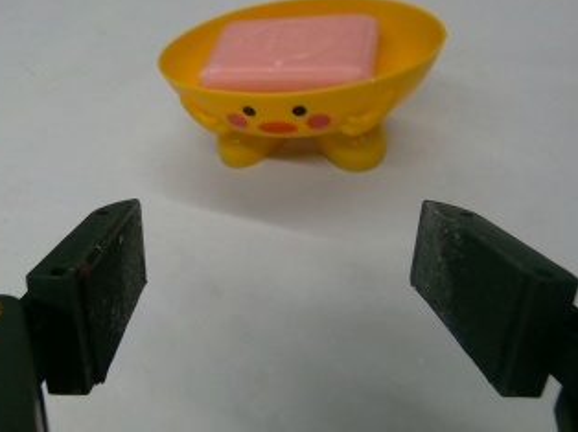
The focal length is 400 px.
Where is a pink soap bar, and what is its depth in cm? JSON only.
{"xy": [286, 54], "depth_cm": 17.1}
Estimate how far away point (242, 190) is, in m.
0.21
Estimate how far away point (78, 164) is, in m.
0.25
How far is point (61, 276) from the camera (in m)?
0.07
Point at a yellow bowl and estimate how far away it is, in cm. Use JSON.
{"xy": [356, 103], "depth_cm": 15.6}
